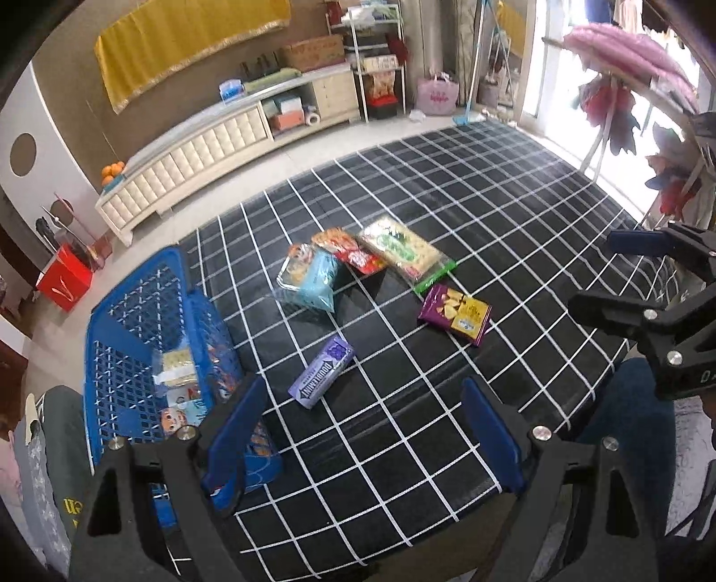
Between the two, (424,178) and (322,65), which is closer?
(424,178)

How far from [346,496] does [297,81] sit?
5.378 feet

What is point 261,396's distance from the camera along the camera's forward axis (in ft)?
0.33

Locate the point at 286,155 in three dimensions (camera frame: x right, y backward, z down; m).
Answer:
(-0.425, -1.344, -0.814)

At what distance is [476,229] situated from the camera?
1.143 ft

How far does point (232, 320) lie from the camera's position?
12.65 inches

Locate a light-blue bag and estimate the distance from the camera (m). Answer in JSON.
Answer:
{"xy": [313, 277], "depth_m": 0.298}

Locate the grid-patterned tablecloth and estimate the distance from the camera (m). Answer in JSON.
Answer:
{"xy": [492, 215], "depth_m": 0.361}

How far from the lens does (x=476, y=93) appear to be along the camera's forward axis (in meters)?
1.44

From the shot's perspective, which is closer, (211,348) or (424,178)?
(211,348)

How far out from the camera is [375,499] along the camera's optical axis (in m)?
0.20

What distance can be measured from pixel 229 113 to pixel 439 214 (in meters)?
1.34

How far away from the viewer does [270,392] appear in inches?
10.55

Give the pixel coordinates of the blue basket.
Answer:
(147, 340)

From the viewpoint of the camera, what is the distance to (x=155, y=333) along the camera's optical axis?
32.5 centimetres

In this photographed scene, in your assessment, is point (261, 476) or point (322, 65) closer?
point (261, 476)

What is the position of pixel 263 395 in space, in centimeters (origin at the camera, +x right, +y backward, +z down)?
(-4.0, -10.2, 3.9)

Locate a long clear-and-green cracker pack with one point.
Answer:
(402, 253)

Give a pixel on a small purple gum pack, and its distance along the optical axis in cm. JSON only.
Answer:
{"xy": [321, 378], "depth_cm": 25.1}

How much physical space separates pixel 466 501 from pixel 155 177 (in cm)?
170.4

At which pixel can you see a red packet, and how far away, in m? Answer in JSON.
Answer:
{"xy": [354, 253], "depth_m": 0.309}

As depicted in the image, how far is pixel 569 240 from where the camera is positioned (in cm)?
32.2

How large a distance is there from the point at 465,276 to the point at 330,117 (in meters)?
1.54
